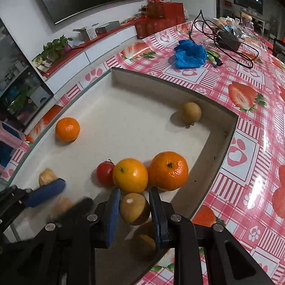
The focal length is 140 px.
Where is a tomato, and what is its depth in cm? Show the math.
Position in the image: (105, 173)
Endpoints: (105, 161), (105, 187)
Size in the image = 187 - 161 = 26 px
Real size ≈ 2.6 cm
Depth = focal length * real size / size in the image = 140 * 2.6 / 26 = 14.0 cm
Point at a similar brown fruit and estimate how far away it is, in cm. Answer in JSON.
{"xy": [191, 113], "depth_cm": 14.8}
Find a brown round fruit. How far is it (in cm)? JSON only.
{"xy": [133, 210], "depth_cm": 9.6}
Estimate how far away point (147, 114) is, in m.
0.182
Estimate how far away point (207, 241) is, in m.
0.061
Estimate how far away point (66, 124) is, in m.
0.166
